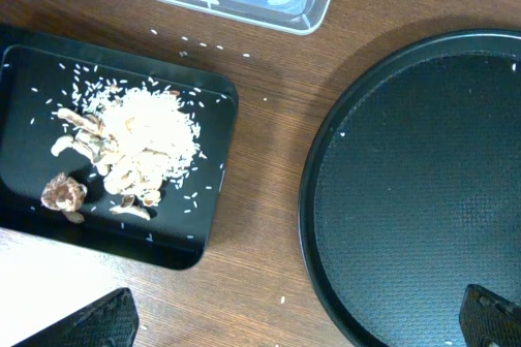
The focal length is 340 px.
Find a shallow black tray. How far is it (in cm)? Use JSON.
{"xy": [17, 56], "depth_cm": 34.6}
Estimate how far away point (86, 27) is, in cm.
34.7
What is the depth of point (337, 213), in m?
0.350
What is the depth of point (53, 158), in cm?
35.0
